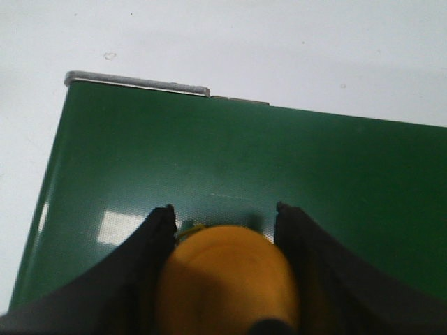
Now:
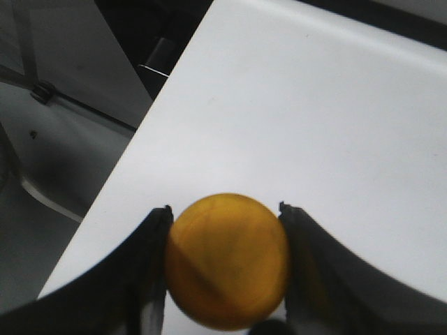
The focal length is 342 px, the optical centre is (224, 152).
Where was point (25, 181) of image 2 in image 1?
out of view
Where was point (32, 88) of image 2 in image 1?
out of view
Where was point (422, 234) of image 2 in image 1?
[31, 41]
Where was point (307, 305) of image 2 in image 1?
on the gripper
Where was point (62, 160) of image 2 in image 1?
out of view
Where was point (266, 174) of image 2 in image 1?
out of view
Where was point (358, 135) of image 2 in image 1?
out of view
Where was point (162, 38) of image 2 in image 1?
out of view
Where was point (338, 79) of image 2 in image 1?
out of view
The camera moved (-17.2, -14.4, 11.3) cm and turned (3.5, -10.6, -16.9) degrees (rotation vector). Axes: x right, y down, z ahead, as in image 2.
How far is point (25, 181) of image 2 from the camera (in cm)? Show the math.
Same point in image 1: out of view, so can't triangulate
Estimated depth ~ 61.4 cm
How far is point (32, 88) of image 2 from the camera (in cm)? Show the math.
Same point in image 1: out of view, so can't triangulate
Estimated depth ~ 102.2 cm
